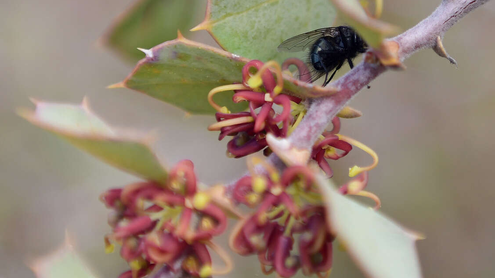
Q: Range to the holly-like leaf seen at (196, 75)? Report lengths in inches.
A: ~3.1 inches
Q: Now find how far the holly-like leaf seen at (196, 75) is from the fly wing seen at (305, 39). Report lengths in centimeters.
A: ~1.5 centimeters
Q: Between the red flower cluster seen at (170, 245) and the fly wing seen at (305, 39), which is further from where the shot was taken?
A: The fly wing
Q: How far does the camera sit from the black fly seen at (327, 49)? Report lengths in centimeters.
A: ~8.7 centimeters
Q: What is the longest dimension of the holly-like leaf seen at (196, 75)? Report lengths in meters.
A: ~0.019 meters
